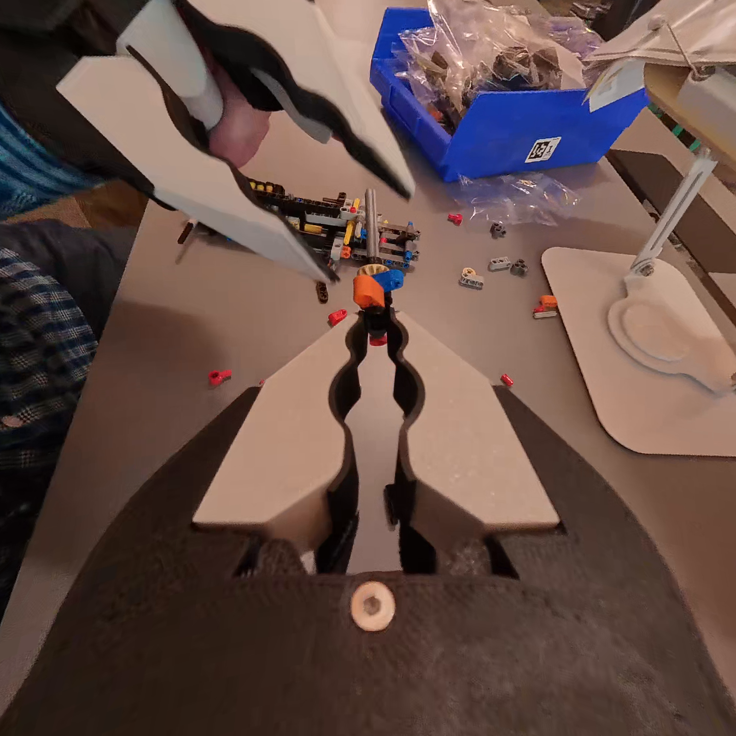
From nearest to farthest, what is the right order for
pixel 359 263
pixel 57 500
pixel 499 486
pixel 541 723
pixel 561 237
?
pixel 541 723 < pixel 499 486 < pixel 57 500 < pixel 359 263 < pixel 561 237

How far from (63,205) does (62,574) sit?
898 millimetres

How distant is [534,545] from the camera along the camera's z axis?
6.2cm

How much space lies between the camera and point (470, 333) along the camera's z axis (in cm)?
32.1

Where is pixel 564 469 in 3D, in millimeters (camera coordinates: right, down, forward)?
(39, 20, 73)

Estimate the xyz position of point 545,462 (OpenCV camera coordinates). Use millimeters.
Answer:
(36, 19, 75)

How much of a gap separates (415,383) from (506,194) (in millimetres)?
413

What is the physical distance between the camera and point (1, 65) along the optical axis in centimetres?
11.3

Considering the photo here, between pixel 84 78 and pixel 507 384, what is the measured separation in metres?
0.291

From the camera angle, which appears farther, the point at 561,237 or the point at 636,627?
the point at 561,237

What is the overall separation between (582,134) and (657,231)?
206 mm

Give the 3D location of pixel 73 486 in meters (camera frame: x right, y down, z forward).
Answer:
(-0.170, 0.068, 0.224)

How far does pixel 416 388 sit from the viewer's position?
0.097m

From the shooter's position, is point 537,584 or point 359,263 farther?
point 359,263

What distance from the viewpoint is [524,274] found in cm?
36.8

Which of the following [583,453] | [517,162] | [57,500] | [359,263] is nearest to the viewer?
[57,500]

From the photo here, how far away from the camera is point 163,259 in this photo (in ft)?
1.041

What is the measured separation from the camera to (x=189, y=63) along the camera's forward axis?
0.137m

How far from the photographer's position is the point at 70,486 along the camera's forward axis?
22.4cm

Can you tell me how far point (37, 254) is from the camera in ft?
1.221

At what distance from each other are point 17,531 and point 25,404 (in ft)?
0.262

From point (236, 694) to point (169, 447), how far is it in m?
0.227
